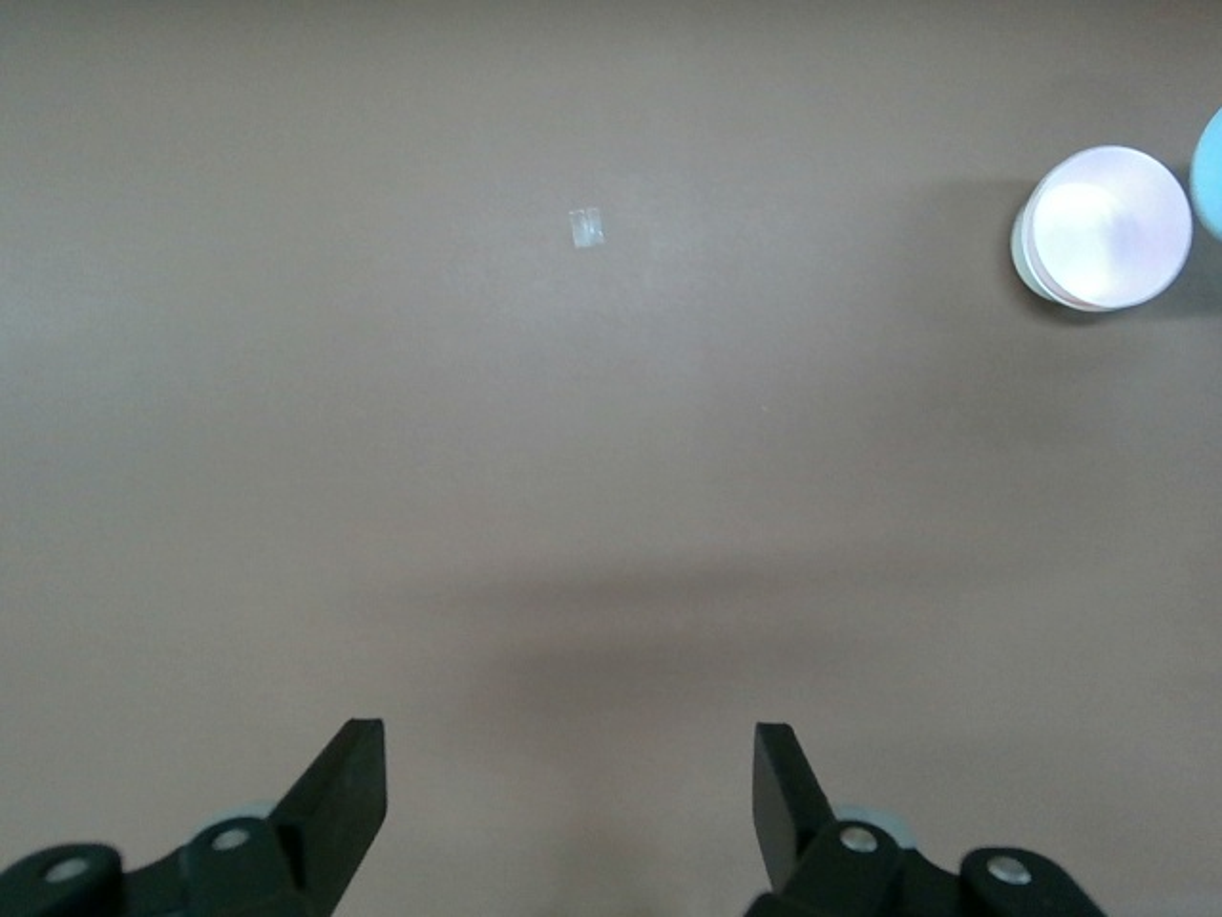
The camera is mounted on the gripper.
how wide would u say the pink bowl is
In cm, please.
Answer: ~12.1cm
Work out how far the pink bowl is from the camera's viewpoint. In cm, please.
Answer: ~57.3cm
